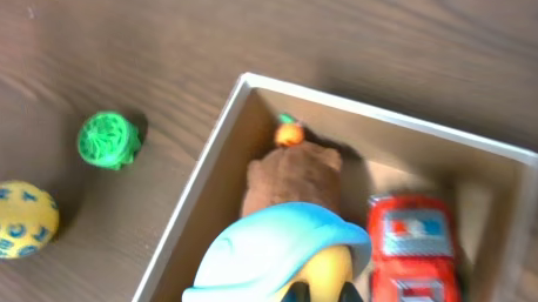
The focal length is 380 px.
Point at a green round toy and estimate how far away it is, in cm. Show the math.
Location: (108, 145)
Edges: (82, 126), (133, 155)
Size in pixels = sqrt((133 - 82)^2 + (155 - 126)^2) = 59 px
Actual size ≈ 5.5 cm
Distance = focal length * actual size / size in pixels = 380 * 5.5 / 59 = 35.4 cm
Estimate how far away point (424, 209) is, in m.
0.234
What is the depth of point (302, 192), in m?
0.239
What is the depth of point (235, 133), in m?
0.249
